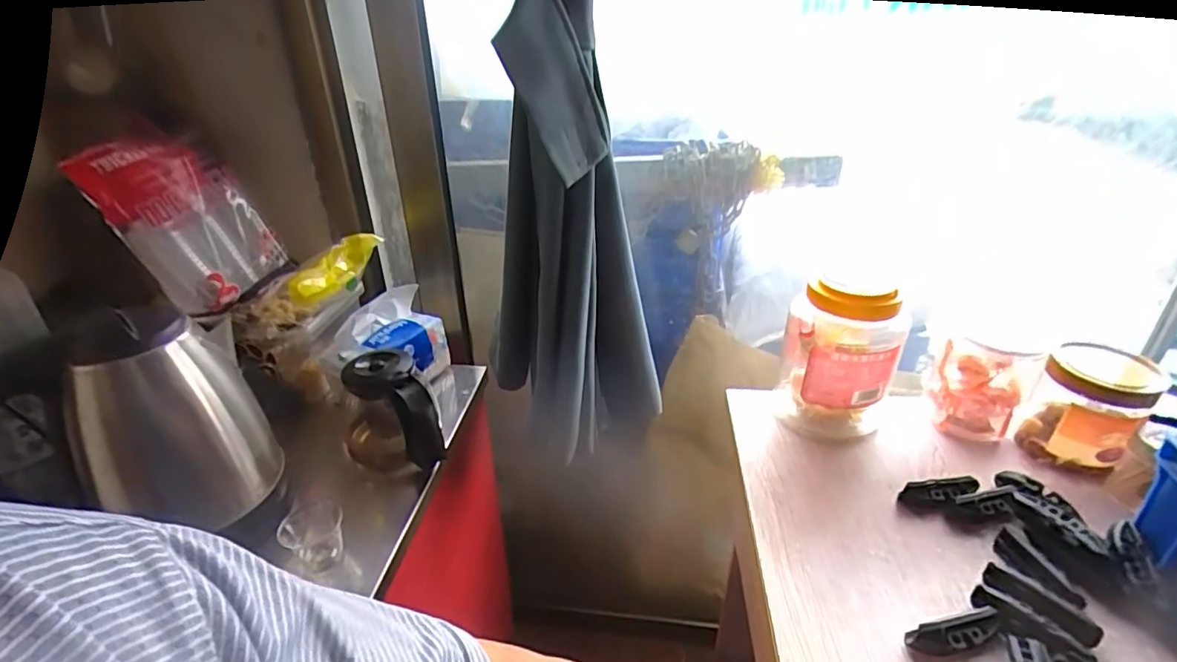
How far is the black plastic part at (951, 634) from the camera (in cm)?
39.2
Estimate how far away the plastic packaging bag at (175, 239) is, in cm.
67.8
